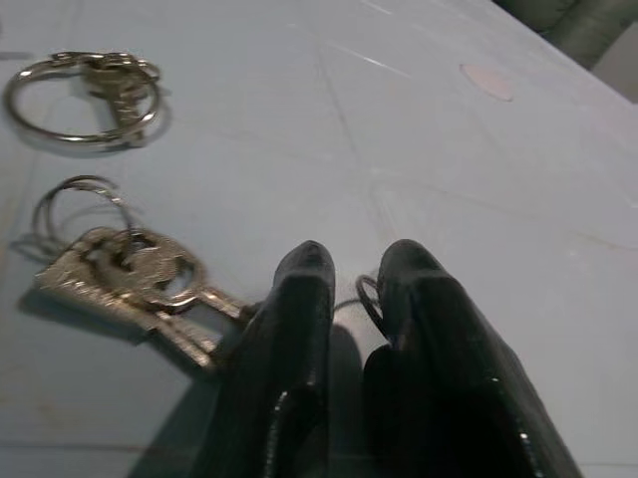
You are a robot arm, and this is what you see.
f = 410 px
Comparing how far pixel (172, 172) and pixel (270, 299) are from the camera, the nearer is pixel (270, 299).
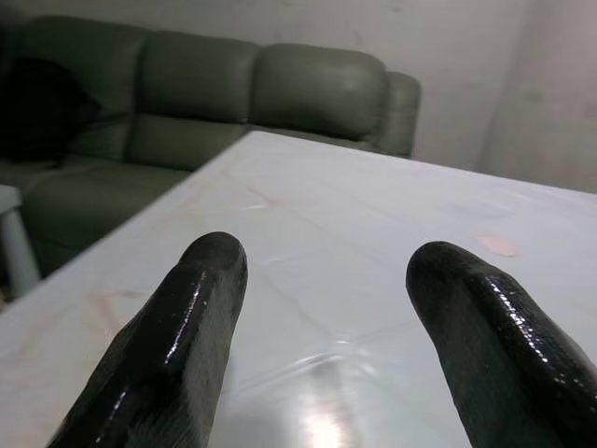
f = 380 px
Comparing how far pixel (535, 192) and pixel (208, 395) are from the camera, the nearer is pixel (208, 395).
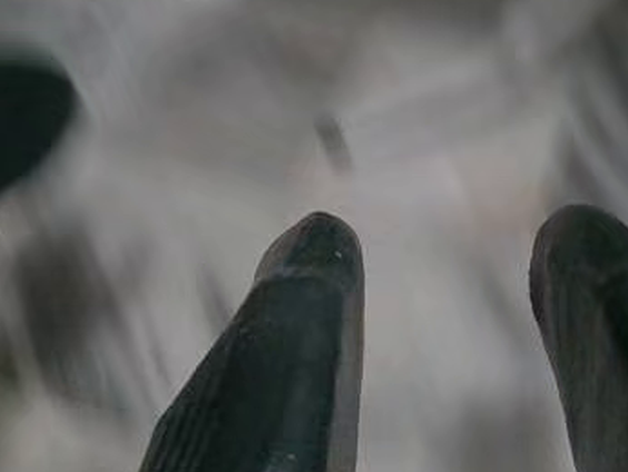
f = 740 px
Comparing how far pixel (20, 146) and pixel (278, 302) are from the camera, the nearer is pixel (278, 302).
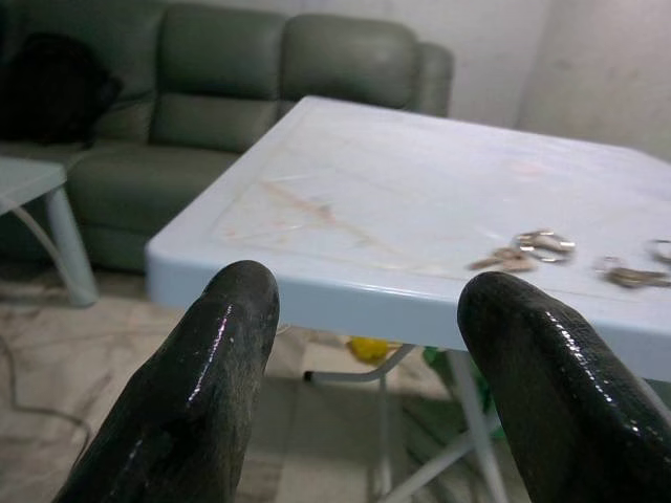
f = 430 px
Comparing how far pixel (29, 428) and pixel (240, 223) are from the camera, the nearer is pixel (240, 223).
